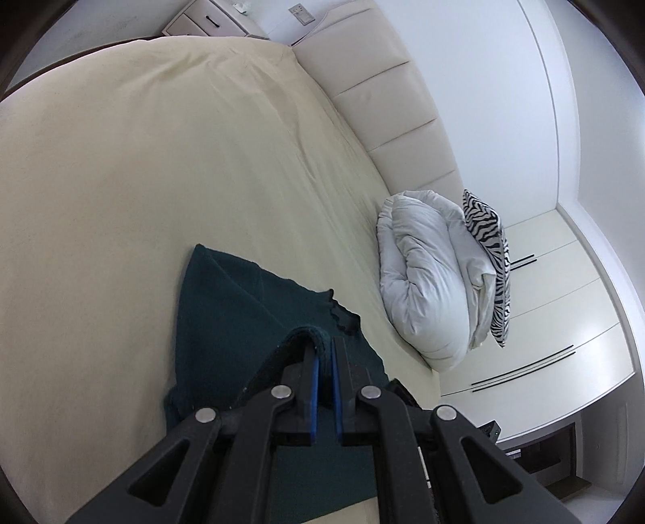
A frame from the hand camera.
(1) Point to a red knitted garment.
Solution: I can't spot any red knitted garment.
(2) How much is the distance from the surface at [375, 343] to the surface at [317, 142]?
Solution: Looks like 59.3 centimeters.
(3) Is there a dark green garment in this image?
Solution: yes
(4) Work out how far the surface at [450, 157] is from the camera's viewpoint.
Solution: The depth is 142.4 centimeters.
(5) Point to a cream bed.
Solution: [161, 161]
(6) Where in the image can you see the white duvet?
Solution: [427, 274]
